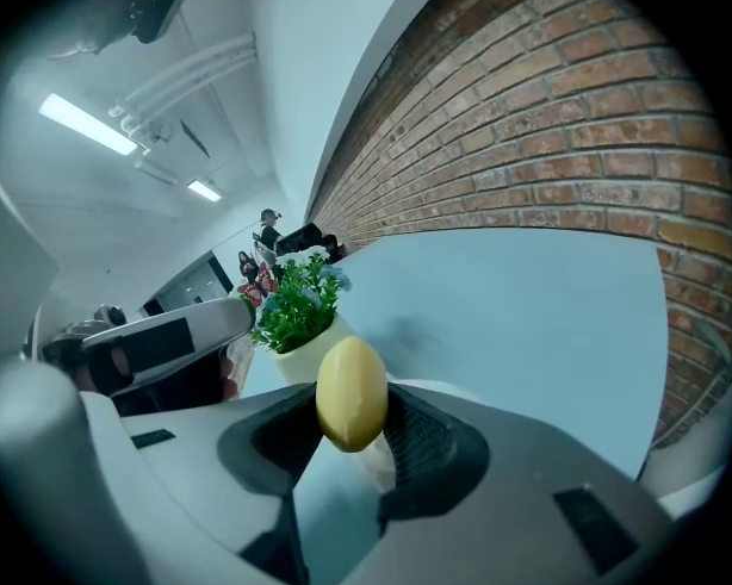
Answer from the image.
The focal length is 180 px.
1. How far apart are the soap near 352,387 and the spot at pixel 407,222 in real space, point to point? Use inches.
37.5 inches
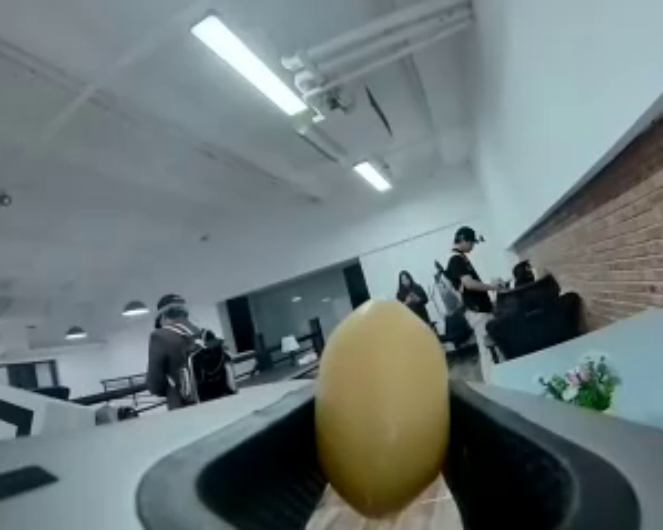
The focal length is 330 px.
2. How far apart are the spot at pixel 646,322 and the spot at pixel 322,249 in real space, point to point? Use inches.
191.8 inches
